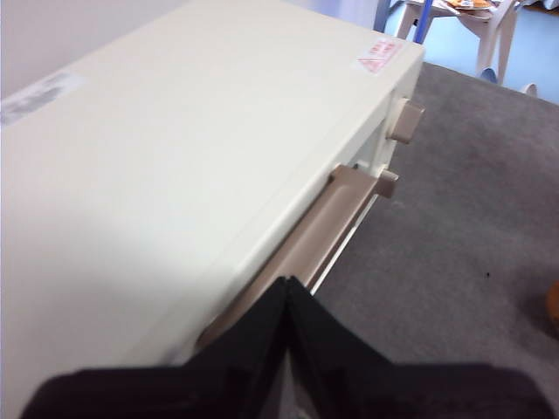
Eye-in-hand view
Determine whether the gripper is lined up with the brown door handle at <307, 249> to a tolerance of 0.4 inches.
no

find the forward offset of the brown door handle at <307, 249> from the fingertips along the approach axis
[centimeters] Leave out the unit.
8.0

